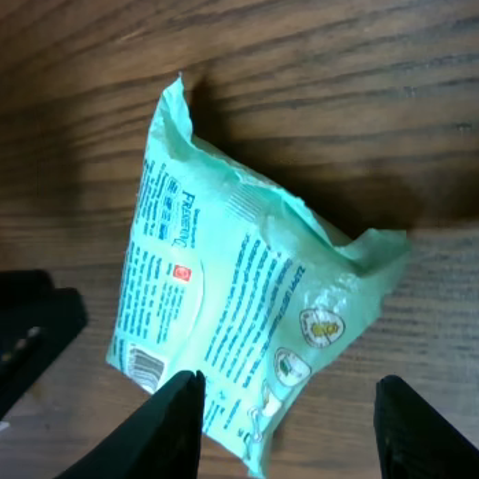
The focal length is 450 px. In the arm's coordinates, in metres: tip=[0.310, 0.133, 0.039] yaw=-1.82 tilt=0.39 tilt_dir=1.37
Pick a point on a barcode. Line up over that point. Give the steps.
Barcode: at (146, 365)
Spot straight below the gripper: (325, 335)
Error right in the image ~ -0.067 m
Error up in the image ~ -0.038 m
Image right, in the arm's axes = (cos(yaw), sin(yaw)) = (cos(-1.82), sin(-1.82)) = (-0.247, -0.969)
Image up, in the arm's axes = (-sin(yaw), cos(yaw)) = (0.969, -0.247)
Move = error right * image right + error up * image up = -0.067 * (-0.247, -0.969) + (-0.038) * (0.969, -0.247) = (-0.020, 0.074) m
Goal = tip + move = (0.310, 0.133) + (-0.020, 0.074) = (0.290, 0.207) m
Distance to move = sqrt((-0.020)**2 + 0.074**2) = 0.077 m
Lined up before the move (within 0.02 m)? 0.077 >= 0.02, so no
